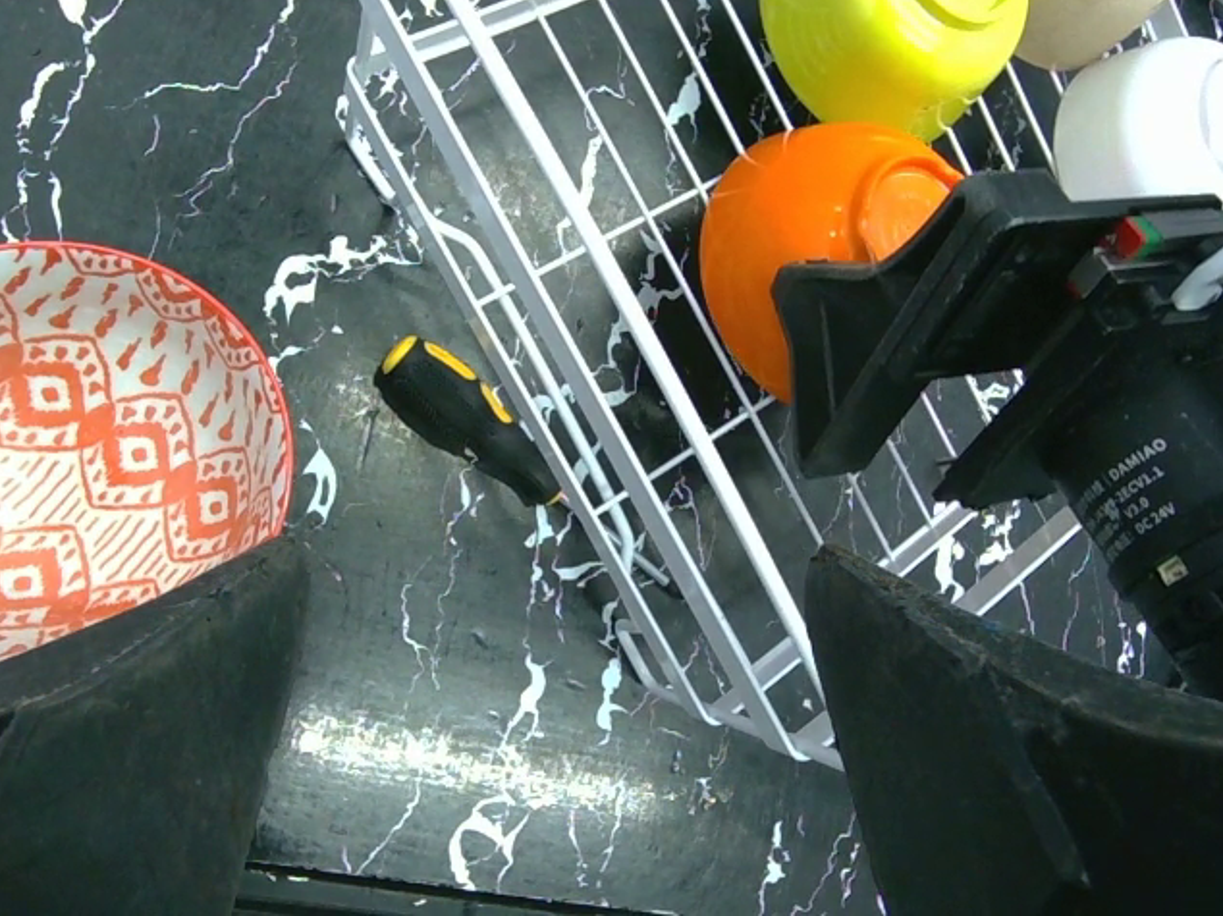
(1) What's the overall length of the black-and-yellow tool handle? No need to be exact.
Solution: Approximately 84 mm.
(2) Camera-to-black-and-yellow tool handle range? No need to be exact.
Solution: Approximately 302 mm.
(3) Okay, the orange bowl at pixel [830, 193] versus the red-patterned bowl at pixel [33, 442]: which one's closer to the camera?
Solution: The red-patterned bowl.
